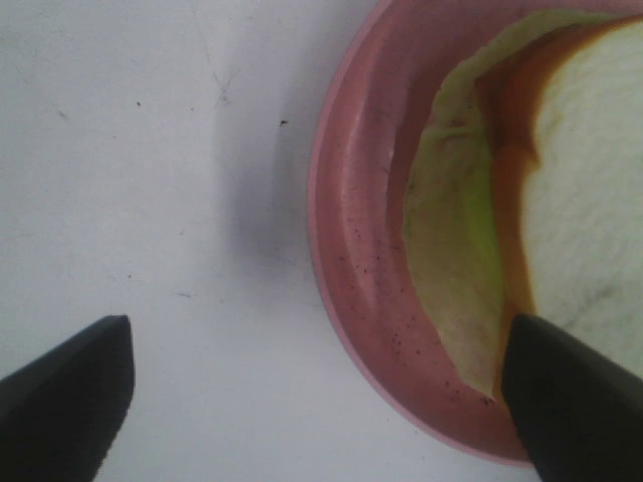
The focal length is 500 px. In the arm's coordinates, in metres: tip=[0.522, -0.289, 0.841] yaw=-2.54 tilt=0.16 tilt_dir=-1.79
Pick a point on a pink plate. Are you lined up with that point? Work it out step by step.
Pink plate: pixel (412, 40)
Going straight down, the gripper lands at: (291, 240)
Gap right in the image ≈ 0.046 m
Gap up in the image ≈ 0.079 m
Image right, in the arm's axes = (cos(yaw), sin(yaw)) = (cos(-2.54), sin(-2.54)) = (-0.824, -0.566)
Image up, in the arm's axes = (-sin(yaw), cos(yaw)) = (0.566, -0.824)
Move = gap right · image right + gap up · image up = 0.046 · (-0.824, -0.566) + 0.079 · (0.566, -0.824) = (0.007, -0.091) m
Target = tip + move = (0.522, -0.289) + (0.007, -0.091) = (0.529, -0.380) m
Distance to move = √(0.007² + (-0.091)²) = 0.091 m
Lined up (within 0.02 m)? 0.091 ≥ 0.02, so no
